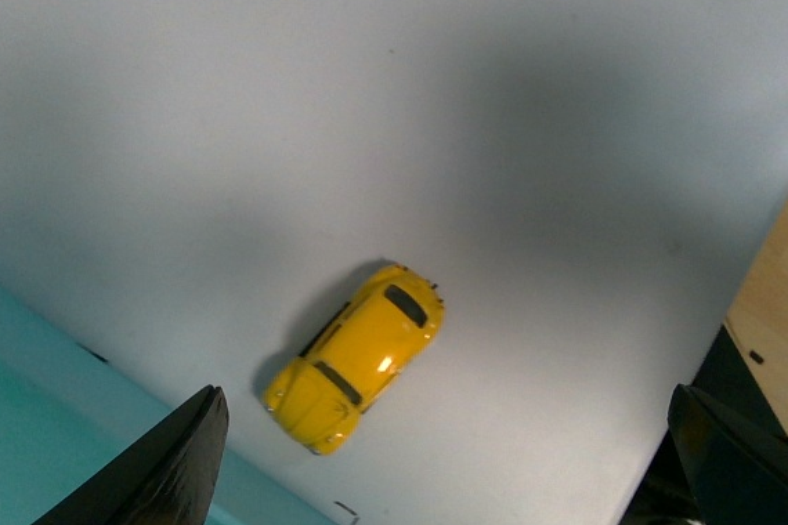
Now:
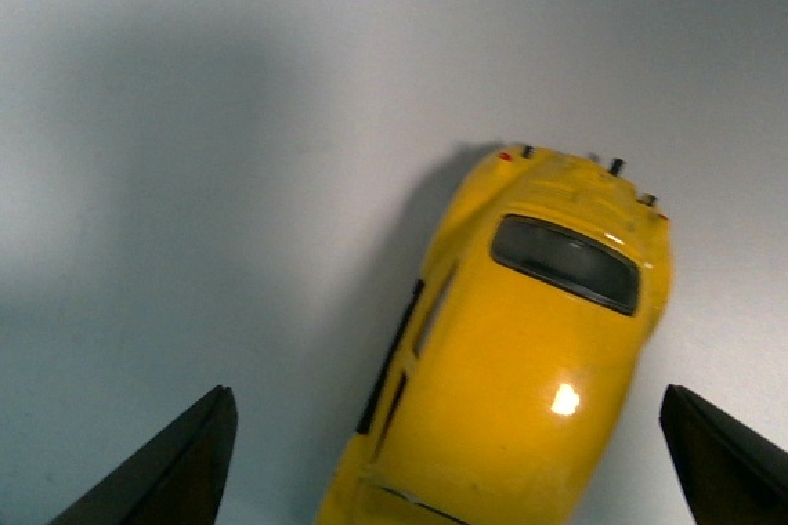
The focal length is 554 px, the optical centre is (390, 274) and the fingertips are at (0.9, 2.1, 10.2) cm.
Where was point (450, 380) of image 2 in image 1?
[358, 330]
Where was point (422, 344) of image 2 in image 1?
[349, 316]
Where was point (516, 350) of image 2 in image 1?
[382, 327]
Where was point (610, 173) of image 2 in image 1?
[431, 287]
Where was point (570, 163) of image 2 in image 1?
[418, 278]
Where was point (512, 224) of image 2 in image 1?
[392, 288]
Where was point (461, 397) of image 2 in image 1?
[358, 336]
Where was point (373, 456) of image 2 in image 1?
[316, 352]
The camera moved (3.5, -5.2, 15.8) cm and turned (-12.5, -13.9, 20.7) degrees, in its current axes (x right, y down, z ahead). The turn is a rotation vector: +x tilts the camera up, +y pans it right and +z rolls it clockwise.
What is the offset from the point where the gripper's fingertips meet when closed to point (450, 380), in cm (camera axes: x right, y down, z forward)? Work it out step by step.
In image 1: (358, 330)
Lens distortion: small
Corrected for the turn = (358, 330) rotated by (12.5, 13.9, -20.7) degrees = (492, 194)
Disparity in y = 194 − 380 = -186 px
Pixels from centre = 194 − 274 = -80 px
Depth = (focal length × move down − pixels from centre × move ahead) ÷ disparity = (554 × (-5.2) − (-80) × 15.8) ÷ (-186) = (-2880.8 − (-1264)) ÷ (-186) = -1616.8 ÷ (-186) = 8.7 cm
Right of the camera = (x − centre x) × depth ÷ focal length = (450 − 390) × 8.7 ÷ 554 = 0.9 cm
Down from the camera = (y − centre y) × depth ÷ focal length = (380 − 274) × 8.7 ÷ 554 = 1.7 cm
Offset = (right, down, depth) − fingertips = (0.9, 1.7, 8.7) − (0.9, 2.1, 10.2) = (0.0, -0.4, -1.5) cm
Would the fingertips close on that exact spot? maybe
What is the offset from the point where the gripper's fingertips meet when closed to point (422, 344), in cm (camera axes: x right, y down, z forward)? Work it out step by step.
In image 1: (349, 316)
Lens distortion: small
Corrected for the turn = (349, 316) rotated by (12.5, 13.9, -20.7) degrees = (478, 184)
Disparity in y = 184 − 344 = -160 px
Pixels from centre = 184 − 274 = -90 px
Depth = (focal length × move down − pixels from centre × move ahead) ÷ disparity = (554 × (-5.2) − (-90) × 15.8) ÷ (-160) = (-2880.8 − (-1422)) ÷ (-160) = -1458.8 ÷ (-160) = 9.1 cm
Right of the camera = (x − centre x) × depth ÷ focal length = (422 − 390) × 9.1 ÷ 554 = 0.5 cm
Down from the camera = (y − centre y) × depth ÷ focal length = (344 − 274) × 9.1 ÷ 554 = 1.1 cm
Offset = (right, down, depth) − fingertips = (0.5, 1.1, 9.1) − (0.9, 2.1, 10.2) = (-0.4, -1.0, -1.1) cm
Would the fingertips close on that exact spot? maybe
